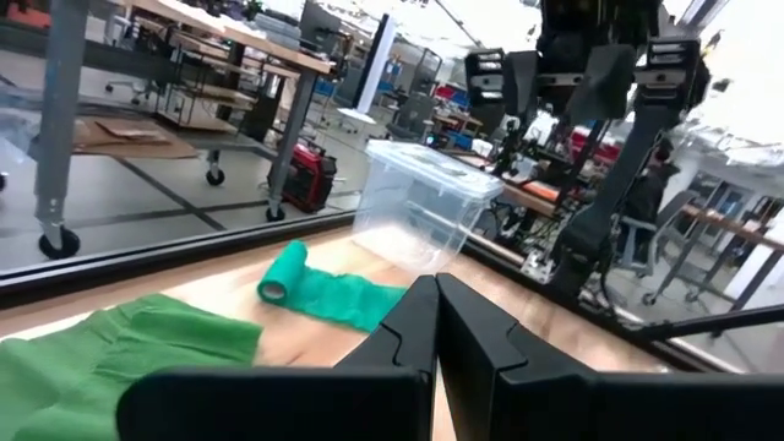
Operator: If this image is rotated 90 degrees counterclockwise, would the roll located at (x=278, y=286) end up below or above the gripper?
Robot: Below
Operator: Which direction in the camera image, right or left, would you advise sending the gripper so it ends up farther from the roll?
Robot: Right
